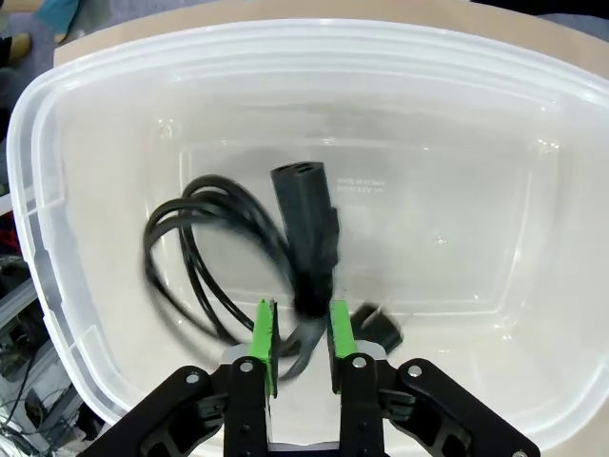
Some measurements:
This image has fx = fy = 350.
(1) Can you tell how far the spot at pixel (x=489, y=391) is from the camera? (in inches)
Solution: 8
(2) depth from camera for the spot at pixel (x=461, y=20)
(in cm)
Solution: 18
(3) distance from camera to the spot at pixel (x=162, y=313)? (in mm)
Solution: 241
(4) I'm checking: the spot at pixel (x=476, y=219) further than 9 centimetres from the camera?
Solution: Yep
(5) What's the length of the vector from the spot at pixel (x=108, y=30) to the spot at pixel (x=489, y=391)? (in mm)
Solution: 385
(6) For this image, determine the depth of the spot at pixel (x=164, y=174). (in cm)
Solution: 22
